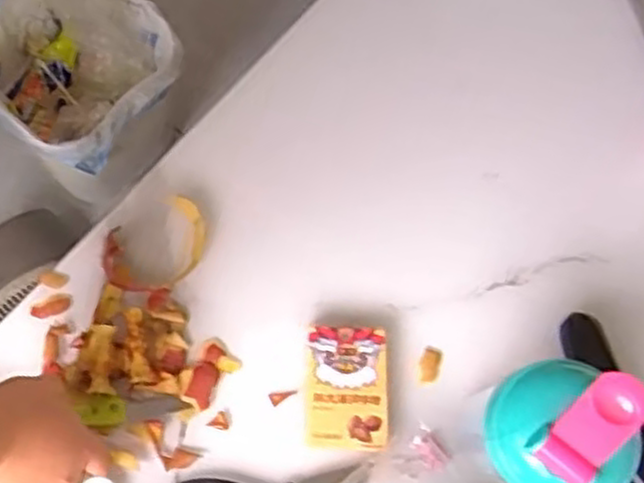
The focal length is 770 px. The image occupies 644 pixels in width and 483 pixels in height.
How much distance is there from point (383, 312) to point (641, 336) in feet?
0.699

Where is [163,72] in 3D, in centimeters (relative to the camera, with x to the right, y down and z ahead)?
(-18.3, -19.4, 86.0)

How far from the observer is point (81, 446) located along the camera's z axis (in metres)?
0.534

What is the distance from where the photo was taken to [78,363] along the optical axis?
2.042 ft

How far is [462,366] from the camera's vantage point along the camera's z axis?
2.204ft

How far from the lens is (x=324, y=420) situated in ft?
2.055

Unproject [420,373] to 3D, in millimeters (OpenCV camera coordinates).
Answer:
(78, 110, 667)

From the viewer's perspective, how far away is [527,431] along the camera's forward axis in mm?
521

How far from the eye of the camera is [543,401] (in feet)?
1.733

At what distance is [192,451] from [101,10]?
1.809ft

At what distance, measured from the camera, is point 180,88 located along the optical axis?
1074 mm

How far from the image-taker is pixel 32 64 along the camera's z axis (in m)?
0.914

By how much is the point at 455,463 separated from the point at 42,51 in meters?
0.670

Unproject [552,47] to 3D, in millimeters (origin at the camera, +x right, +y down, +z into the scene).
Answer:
(213, -185, 774)

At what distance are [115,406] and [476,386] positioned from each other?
296 millimetres

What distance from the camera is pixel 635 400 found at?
1.653 ft
